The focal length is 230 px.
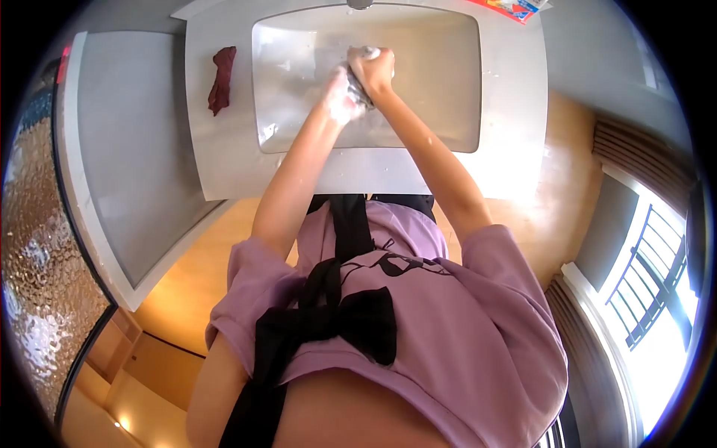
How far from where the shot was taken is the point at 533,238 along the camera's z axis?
137.3 cm

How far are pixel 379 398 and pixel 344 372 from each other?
3.6 centimetres

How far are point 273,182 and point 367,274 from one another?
0.173m

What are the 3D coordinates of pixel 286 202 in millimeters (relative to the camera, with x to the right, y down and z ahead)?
(-85, -46, 289)

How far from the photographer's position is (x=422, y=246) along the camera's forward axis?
396 mm

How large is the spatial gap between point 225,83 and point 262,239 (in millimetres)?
323

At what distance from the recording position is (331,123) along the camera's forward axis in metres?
0.283

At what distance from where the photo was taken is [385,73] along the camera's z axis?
0.275m

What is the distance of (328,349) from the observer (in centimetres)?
17.9

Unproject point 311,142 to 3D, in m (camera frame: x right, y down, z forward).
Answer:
(-0.054, -0.127, 0.283)

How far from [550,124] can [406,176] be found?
1477 millimetres

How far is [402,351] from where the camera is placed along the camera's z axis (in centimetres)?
17.5

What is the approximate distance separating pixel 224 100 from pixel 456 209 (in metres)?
0.453

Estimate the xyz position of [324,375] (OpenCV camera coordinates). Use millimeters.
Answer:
(-23, 112, 163)

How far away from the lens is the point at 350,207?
1.428 feet

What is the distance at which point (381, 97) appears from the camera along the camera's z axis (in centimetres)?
28.4

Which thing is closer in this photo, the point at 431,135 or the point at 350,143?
the point at 431,135

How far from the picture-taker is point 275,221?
29.0 cm

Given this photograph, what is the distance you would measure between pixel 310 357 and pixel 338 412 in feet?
0.175
